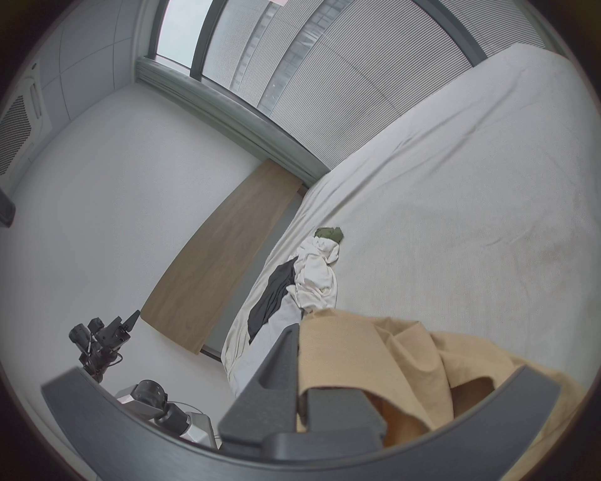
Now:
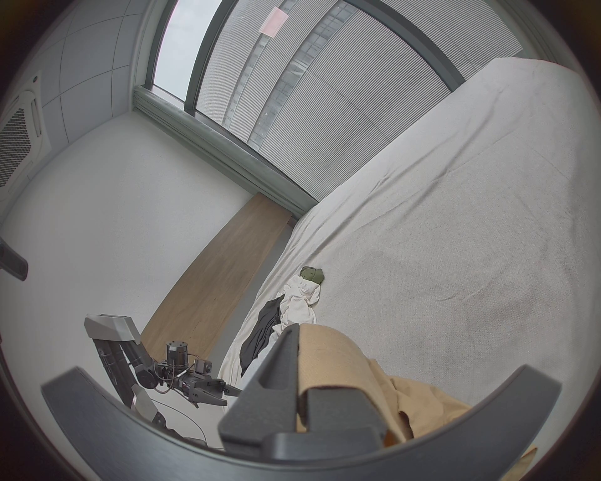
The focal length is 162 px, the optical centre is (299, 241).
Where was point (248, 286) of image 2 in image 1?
[256, 253]
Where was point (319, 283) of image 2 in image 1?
[338, 241]
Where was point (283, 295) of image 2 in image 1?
[296, 257]
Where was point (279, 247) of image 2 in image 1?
[289, 215]
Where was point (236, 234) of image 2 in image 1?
[245, 199]
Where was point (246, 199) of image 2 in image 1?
[255, 165]
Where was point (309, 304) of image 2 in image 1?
[327, 263]
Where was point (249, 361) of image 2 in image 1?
[258, 327]
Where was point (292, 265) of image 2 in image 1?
[305, 228]
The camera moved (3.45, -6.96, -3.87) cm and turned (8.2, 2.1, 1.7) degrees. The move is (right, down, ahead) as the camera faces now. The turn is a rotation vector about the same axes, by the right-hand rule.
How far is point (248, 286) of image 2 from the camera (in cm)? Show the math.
Same point in image 1: (256, 253)
Lens distortion: small
Without the rotation = (256, 253) rotated by (-8.2, -2.1, -1.7) degrees = (249, 278)
Shift in y = 278 - 286 = -8 px, too small to triangulate
Depth ~ 104.0 cm
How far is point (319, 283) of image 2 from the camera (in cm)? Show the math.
Same point in image 1: (338, 241)
Lens distortion: small
Without the rotation = (338, 241) rotated by (-8.2, -2.1, -1.7) degrees = (332, 263)
Shift in y = 263 - 283 = -20 px
Pixels from centre = 263 - 241 = 22 px
Depth = (focal length * move down - pixels from centre * move ahead) / shift = (162 * (-6.96) - 22 * (-3.87)) / (-20) = (-1127.52 - (-85.14)) / (-20) = -1042.38 / (-20) = 52.1 cm
